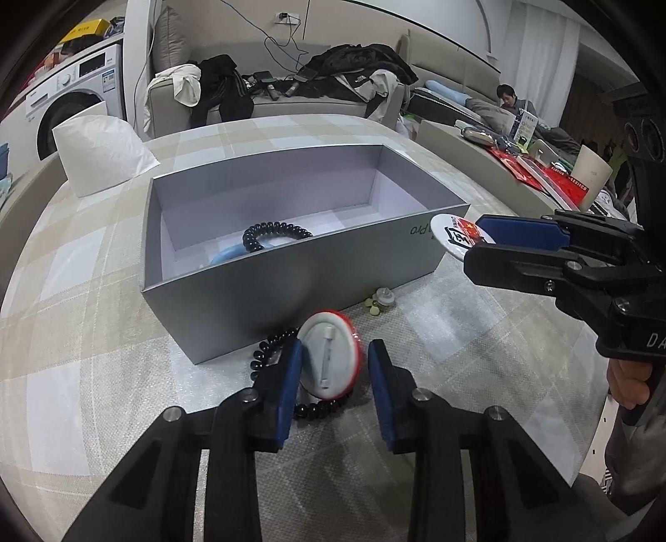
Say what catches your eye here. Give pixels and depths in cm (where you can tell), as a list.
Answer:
- blue ring [231,254]
- grey open box [291,275]: 10.6 cm
- red-rimmed pin badge [331,359]: 11.6 cm

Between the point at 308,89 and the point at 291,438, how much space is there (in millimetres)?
1394

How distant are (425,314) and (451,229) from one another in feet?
0.216

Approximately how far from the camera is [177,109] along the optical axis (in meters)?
0.718

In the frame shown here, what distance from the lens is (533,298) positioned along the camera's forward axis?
0.622ft

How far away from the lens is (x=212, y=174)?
140 mm

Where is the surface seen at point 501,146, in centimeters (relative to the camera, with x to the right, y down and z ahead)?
(34.1, -27.9, 37.9)

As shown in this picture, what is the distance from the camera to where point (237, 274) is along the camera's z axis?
0.293ft

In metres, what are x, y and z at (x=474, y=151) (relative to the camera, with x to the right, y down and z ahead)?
(0.237, -0.221, 0.338)

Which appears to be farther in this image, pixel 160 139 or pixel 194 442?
pixel 160 139

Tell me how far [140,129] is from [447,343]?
1.419 m

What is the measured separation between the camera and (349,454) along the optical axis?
0.330 feet

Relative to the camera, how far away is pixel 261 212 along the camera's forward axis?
18.3 cm

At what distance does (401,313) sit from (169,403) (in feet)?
0.477

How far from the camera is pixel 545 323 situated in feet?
0.559

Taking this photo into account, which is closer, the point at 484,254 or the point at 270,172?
the point at 484,254

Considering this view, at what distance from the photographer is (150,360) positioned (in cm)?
11.2
